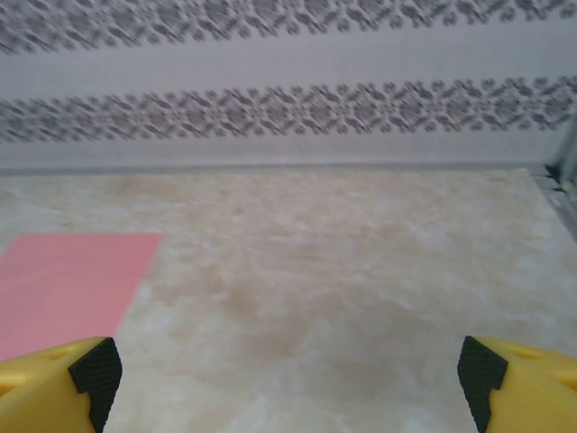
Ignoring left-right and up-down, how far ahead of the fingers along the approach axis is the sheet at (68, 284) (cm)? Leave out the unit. 24.5
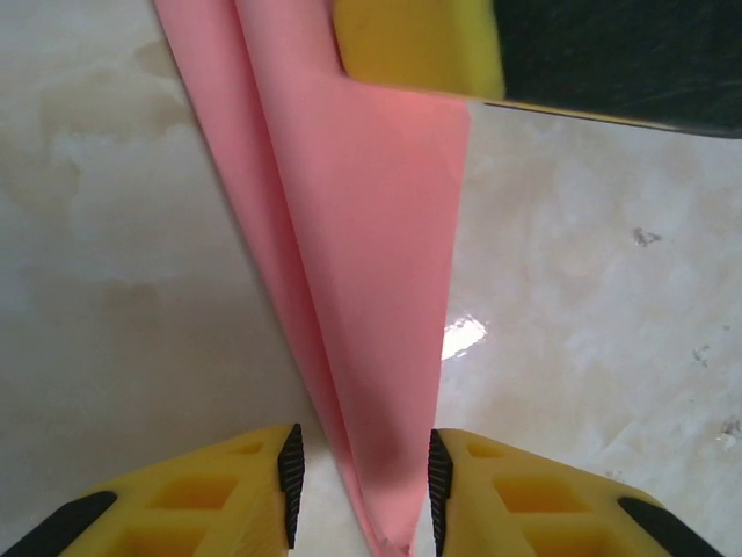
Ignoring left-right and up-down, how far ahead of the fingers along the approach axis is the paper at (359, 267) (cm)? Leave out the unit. 2.8
